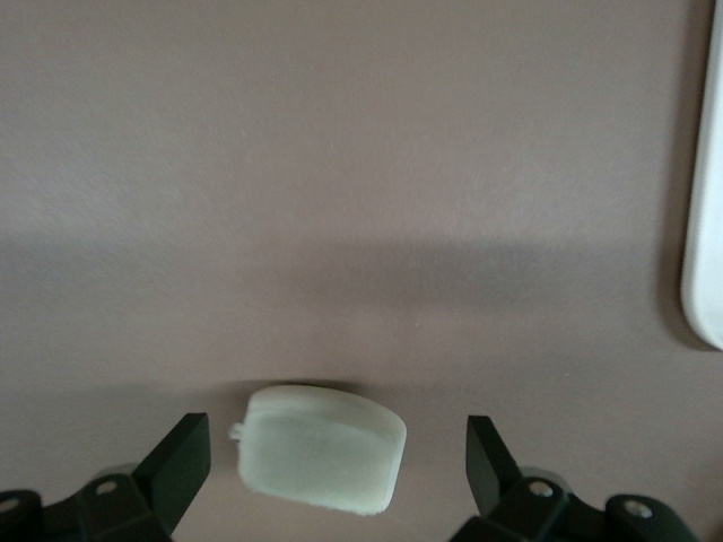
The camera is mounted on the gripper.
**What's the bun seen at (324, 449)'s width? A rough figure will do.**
0.05 metres, roughly.

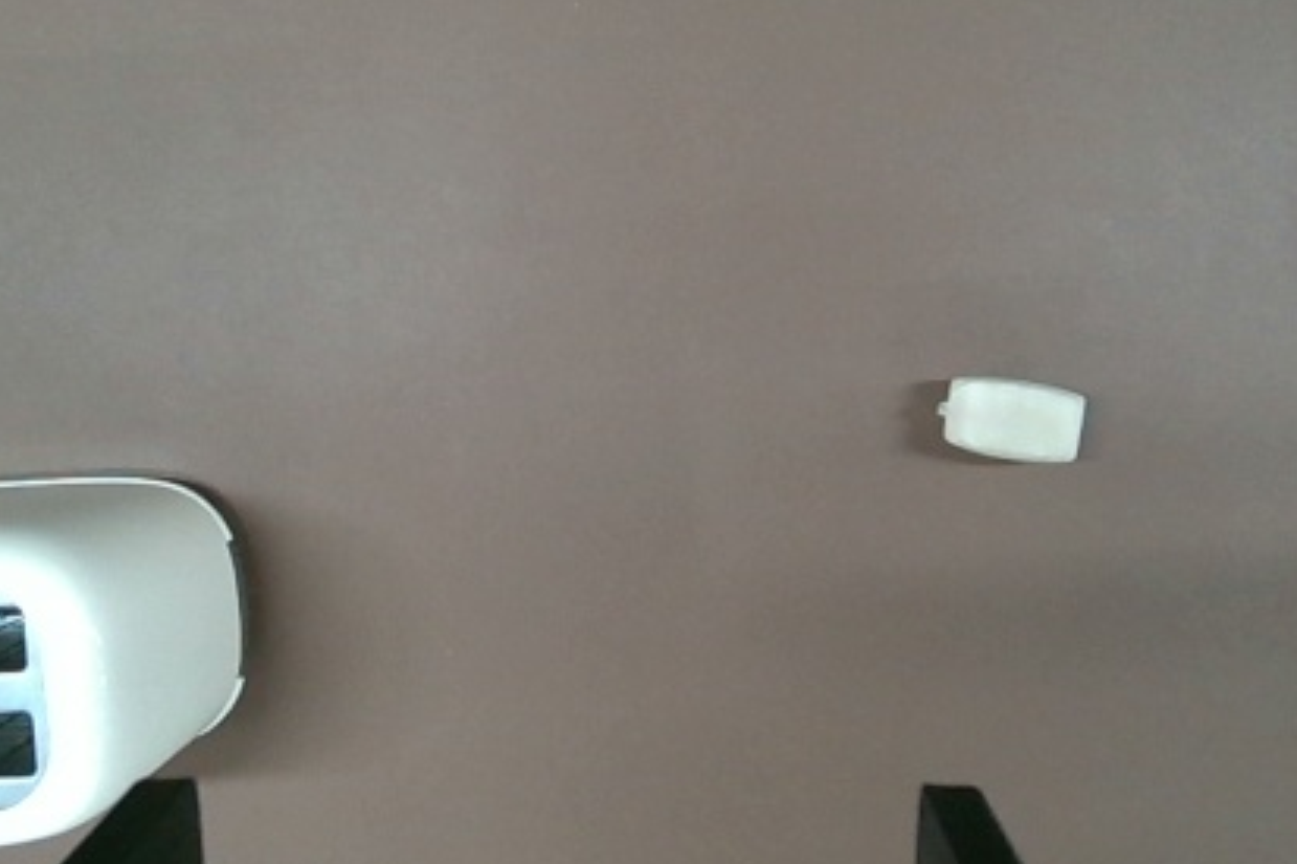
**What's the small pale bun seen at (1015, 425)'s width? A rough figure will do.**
0.04 metres, roughly.

